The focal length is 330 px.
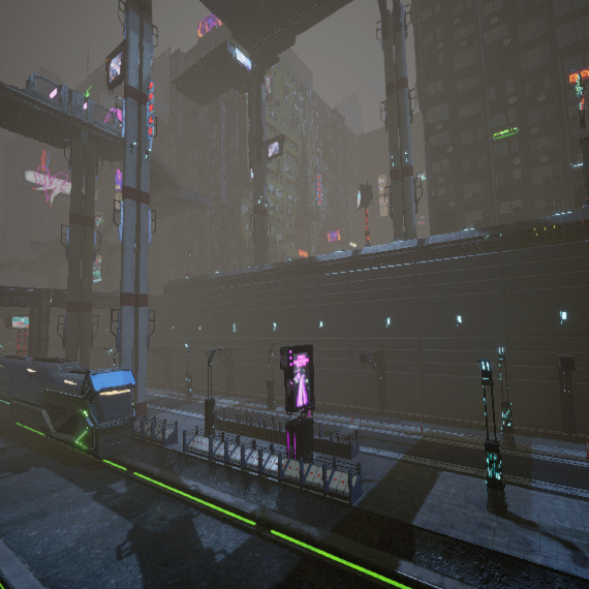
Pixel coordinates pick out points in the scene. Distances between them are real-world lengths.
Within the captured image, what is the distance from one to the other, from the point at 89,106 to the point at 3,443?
114ft

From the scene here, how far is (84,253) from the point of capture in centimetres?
3508

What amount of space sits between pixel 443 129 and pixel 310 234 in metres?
39.2

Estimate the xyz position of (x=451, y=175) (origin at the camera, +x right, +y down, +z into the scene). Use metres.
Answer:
(16.55, -12.57, 34.40)

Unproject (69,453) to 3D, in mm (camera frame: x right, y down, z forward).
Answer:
(-15301, 10839, 23023)

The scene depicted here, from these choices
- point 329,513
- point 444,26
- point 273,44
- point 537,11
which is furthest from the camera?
point 273,44

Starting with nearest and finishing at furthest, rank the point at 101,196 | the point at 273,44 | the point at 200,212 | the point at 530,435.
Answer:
1. the point at 530,435
2. the point at 273,44
3. the point at 200,212
4. the point at 101,196

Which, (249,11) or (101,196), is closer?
(249,11)

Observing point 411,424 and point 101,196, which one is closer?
point 411,424

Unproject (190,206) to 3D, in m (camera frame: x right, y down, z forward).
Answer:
(-16.09, -13.75, 52.18)

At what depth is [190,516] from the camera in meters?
14.6

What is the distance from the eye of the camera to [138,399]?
90.6 feet

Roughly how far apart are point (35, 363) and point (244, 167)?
131 ft

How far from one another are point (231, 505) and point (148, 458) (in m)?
9.04

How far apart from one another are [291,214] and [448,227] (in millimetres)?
38255

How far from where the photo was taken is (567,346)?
20327 mm

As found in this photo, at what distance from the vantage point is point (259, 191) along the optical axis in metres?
42.0

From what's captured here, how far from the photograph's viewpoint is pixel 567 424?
1976cm

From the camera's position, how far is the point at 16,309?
6004 cm

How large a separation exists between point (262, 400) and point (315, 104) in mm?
71134

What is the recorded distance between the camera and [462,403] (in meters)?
23.9

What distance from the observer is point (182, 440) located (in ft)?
70.1

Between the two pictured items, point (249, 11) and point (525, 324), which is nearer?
point (525, 324)
